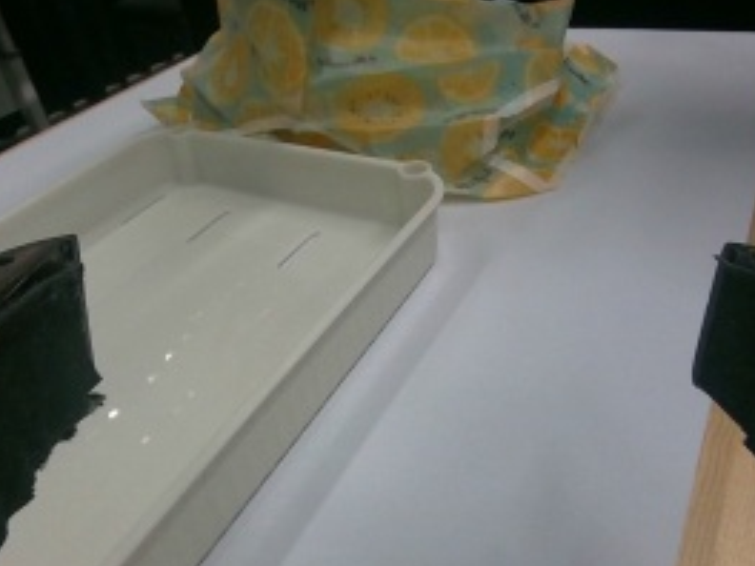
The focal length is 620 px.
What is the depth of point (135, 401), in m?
0.251
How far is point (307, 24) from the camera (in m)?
0.330
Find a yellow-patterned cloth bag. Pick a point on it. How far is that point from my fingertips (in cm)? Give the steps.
Where the fingertips would meet: pixel (387, 281), depth ≈ 11.4 cm
Yellow-patterned cloth bag: pixel (361, 61), depth ≈ 32.9 cm
Ahead = object depth - fingertip depth = 32.9 - 11.4 = 21.5 cm
Right of the fingertips ≈ 0.5 cm
Down from the fingertips ≈ -10.2 cm
Straight-line distance = sqrt(ahead^2 + right^2 + down^2) = sqrt(21.5^2 + 0.5^2 + (-10.2)^2) = 23.8 cm
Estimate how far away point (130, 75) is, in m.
1.923
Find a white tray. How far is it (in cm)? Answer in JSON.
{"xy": [261, 241], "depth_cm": 33.2}
